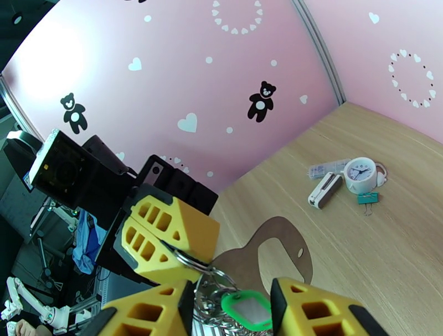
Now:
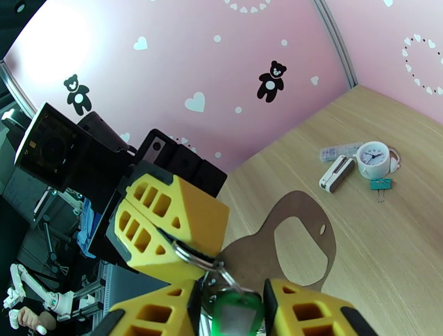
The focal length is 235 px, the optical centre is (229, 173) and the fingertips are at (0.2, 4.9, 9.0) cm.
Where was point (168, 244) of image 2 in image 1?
[170, 253]
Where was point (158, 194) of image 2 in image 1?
[160, 212]
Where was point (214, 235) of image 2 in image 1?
[208, 245]
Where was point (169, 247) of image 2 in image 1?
[171, 255]
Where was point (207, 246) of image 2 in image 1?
[202, 254]
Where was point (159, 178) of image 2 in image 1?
[160, 199]
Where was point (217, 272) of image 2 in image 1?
[210, 275]
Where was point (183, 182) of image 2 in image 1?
[181, 202]
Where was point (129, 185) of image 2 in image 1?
[133, 205]
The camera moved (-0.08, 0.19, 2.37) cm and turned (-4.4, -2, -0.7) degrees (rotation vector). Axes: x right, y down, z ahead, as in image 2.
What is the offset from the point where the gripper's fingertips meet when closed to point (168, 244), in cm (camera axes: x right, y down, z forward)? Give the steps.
In image 1: (170, 253)
Lens distortion: too large to triangulate
Depth by eye ~ 9.1 cm
Right of the camera ~ -2.5 cm
Down from the camera ~ 2.9 cm
Offset = (right, down, depth) - fingertips = (-2.5, 2.9, 9.1) - (0.2, 4.9, 9.0) = (-2.7, -2.0, 0.1) cm
Between the fingers? maybe
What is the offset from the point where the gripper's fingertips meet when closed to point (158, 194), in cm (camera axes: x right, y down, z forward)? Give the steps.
In image 1: (160, 212)
Lens distortion: small
With the camera's turn undone = (160, 212) rotated by (4.4, 2, 0.7) degrees = (169, 193)
Shift in x = 169 - 158 = 11 px
Pixels from centre = 169 - 229 = -60 px
Depth = (focal length * move right - pixels from centre * move ahead) / shift = (235 * (-0.08) - (-60) * 2.37) / 11 = (-18.8 - (-142.2)) / 11 = 123.4 / 11 = 11.2 cm
Right of the camera ~ -3.6 cm
Down from the camera ~ 1.0 cm
Offset = (right, down, depth) - fingertips = (-3.6, 1.0, 11.2) - (0.2, 4.9, 9.0) = (-3.8, -3.9, 2.2) cm
Between the fingers? no
